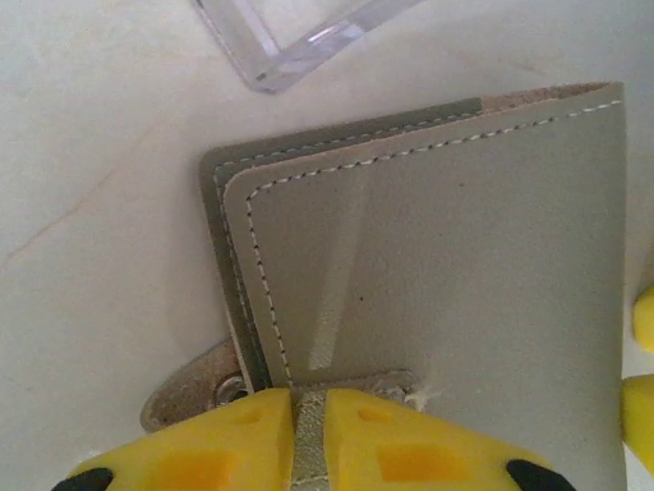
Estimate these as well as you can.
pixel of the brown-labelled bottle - brown-labelled bottle not found
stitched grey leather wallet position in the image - (441, 265)
